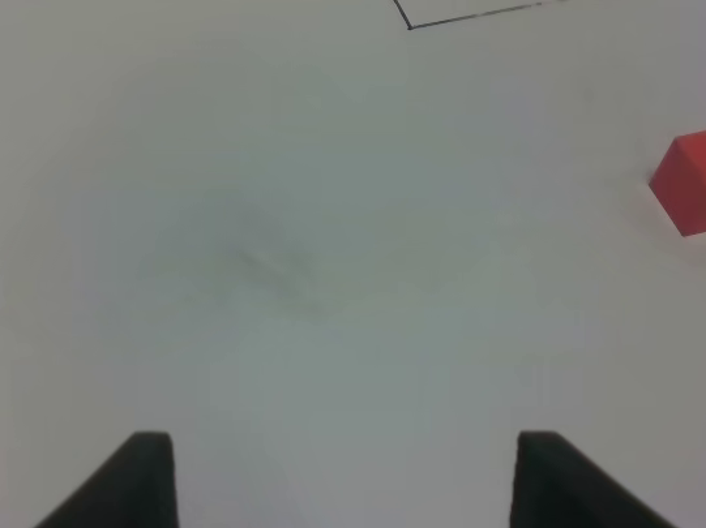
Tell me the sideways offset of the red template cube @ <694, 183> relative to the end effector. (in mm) right 190 mm
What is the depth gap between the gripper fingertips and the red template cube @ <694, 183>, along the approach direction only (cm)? 29.9 cm
